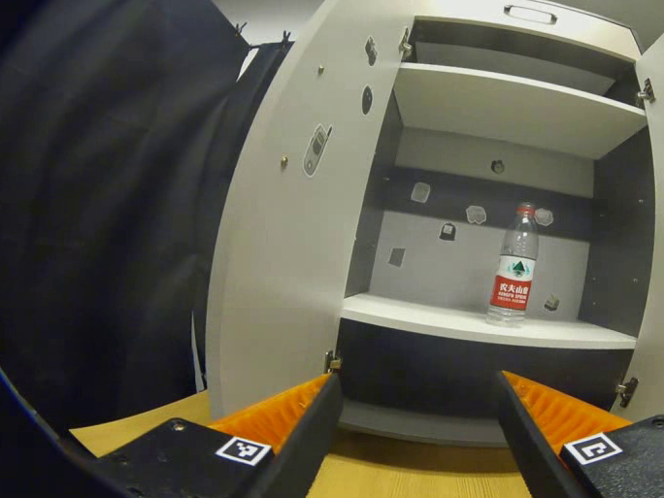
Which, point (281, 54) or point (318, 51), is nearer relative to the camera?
point (318, 51)

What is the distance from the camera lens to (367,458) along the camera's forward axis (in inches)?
18.56

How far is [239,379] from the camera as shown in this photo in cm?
20.8

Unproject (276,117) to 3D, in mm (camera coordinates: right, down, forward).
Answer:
(-43, -99, 195)

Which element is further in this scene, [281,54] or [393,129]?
[281,54]

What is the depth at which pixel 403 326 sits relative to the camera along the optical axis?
409 mm

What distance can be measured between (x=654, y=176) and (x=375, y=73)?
0.47 meters

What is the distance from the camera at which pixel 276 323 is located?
25.5 centimetres

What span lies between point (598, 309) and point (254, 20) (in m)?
1.74

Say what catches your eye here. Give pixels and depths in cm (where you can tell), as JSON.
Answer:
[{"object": "handle", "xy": [530, 14], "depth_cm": 32.8}, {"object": "wooden table", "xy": [382, 494]}, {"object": "cabinet", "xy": [500, 106], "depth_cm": 44.1}, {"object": "bottle", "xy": [514, 265], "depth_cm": 41.1}]

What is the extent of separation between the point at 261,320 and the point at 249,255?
0.204 feet

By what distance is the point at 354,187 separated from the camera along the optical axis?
0.37 metres

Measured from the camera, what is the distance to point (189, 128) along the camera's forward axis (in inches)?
32.19

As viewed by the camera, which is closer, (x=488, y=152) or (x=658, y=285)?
(x=658, y=285)

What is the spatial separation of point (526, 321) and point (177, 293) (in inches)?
35.88

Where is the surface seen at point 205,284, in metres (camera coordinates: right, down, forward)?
(-0.409, 0.131, 0.927)

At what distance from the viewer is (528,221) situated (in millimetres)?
420

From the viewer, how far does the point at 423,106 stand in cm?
52.6
